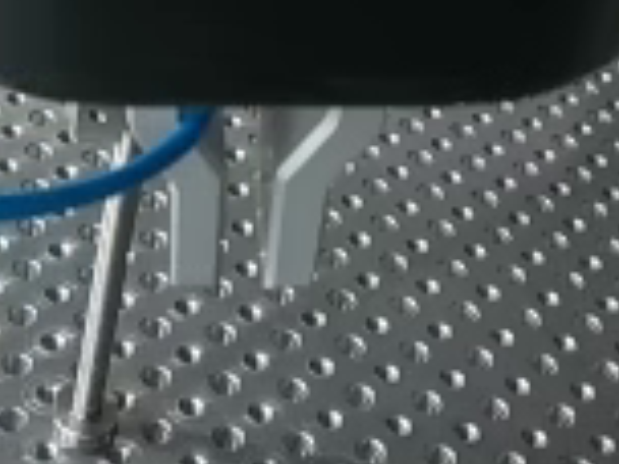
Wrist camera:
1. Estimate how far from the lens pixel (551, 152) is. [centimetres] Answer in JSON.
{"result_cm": 48.5}
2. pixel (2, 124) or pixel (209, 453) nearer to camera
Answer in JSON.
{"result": "pixel (209, 453)"}
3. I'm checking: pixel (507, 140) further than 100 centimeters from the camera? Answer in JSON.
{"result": false}
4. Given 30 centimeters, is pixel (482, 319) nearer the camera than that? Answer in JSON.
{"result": false}
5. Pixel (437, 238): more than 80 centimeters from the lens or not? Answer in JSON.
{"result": false}
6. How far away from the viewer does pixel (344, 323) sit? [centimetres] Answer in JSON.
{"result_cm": 38.7}
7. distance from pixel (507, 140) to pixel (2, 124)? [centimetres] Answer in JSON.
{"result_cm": 19.2}
